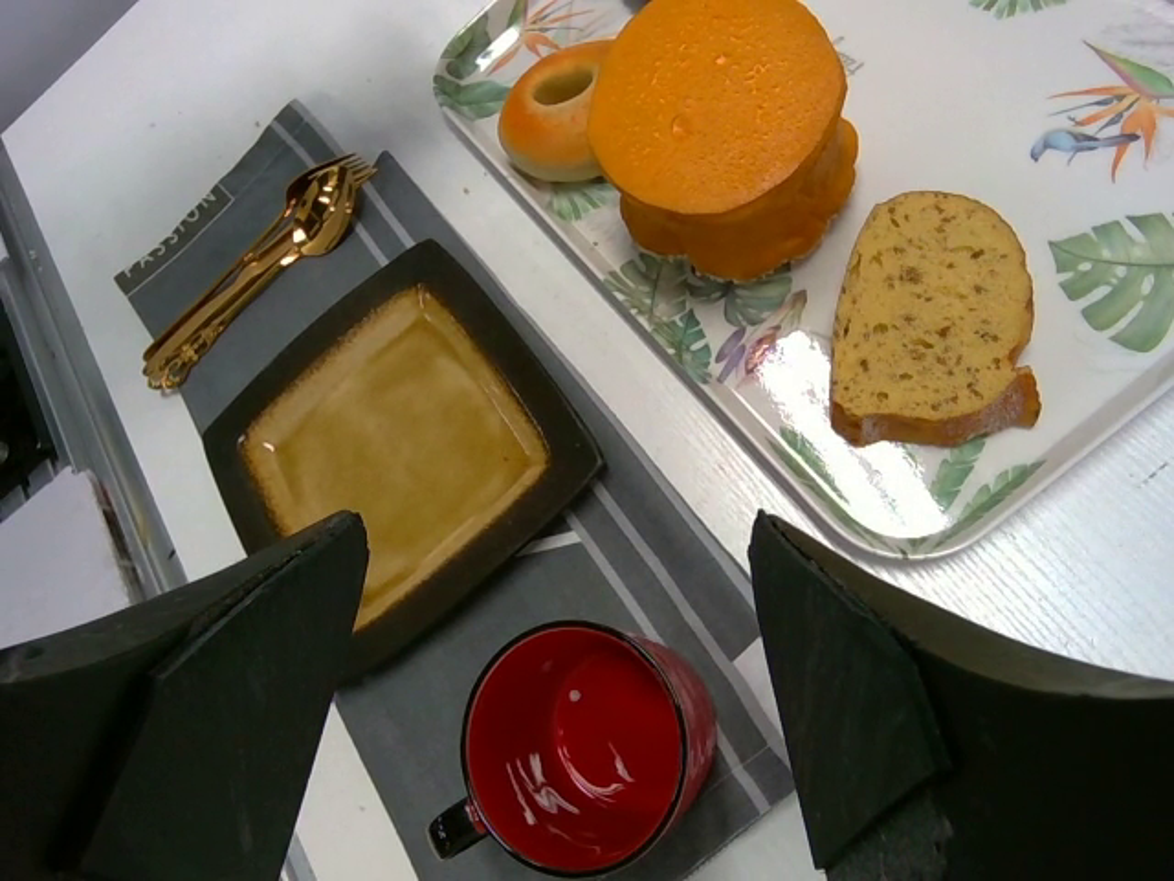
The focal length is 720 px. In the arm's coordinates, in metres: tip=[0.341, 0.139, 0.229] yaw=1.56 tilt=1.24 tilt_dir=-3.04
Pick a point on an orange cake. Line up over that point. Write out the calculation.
Orange cake: at (725, 112)
Spot straight below the gripper: (706, 625)
Offset right in the image ~ 0.032 m
Offset up in the image ~ 0.206 m
Image right, in the arm's axes = (cos(yaw), sin(yaw)) = (cos(1.56), sin(1.56)) = (0.011, 1.000)
Image up, in the arm's axes = (-sin(yaw), cos(yaw)) = (-1.000, 0.011)
Move = offset right * image right + offset up * image up = 0.032 * (0.011, 1.000) + 0.206 * (-1.000, 0.011) = (-0.206, 0.034) m
Target = tip + move = (0.341, 0.139) + (-0.206, 0.034) = (0.135, 0.173) m
Length of the move = sqrt((-0.206)**2 + 0.034**2) = 0.209 m
Lined up before moving (within 0.02 m)? 0.209 >= 0.02, so no
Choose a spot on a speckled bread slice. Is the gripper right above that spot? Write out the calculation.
Speckled bread slice: at (927, 311)
Spot straight below the gripper: (706, 625)
Offset right in the image ~ 0.109 m
Offset up in the image ~ 0.132 m
Image right, in the arm's axes = (cos(yaw), sin(yaw)) = (cos(1.56), sin(1.56)) = (0.011, 1.000)
Image up, in the arm's axes = (-sin(yaw), cos(yaw)) = (-1.000, 0.011)
Move = offset right * image right + offset up * image up = 0.109 * (0.011, 1.000) + 0.132 * (-1.000, 0.011) = (-0.131, 0.110) m
Target = tip + move = (0.341, 0.139) + (-0.131, 0.110) = (0.210, 0.249) m
Length of the move = sqrt((-0.131)**2 + 0.110**2) = 0.171 m
Lined up (within 0.02 m)? 0.171 >= 0.02, so no
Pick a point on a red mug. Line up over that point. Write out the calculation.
Red mug: at (576, 744)
Spot straight below the gripper: (706, 625)
Offset right in the image ~ -0.061 m
Offset up in the image ~ -0.053 m
Image right, in the arm's axes = (cos(yaw), sin(yaw)) = (cos(1.56), sin(1.56)) = (0.011, 1.000)
Image up, in the arm's axes = (-sin(yaw), cos(yaw)) = (-1.000, 0.011)
Move = offset right * image right + offset up * image up = -0.061 * (0.011, 1.000) + (-0.053) * (-1.000, 0.011) = (0.052, -0.062) m
Target = tip + move = (0.341, 0.139) + (0.052, -0.062) = (0.393, 0.077) m
Length of the move = sqrt(0.052**2 + (-0.062)**2) = 0.081 m
Lined up before moving (within 0.02 m)? 0.081 >= 0.02, so no
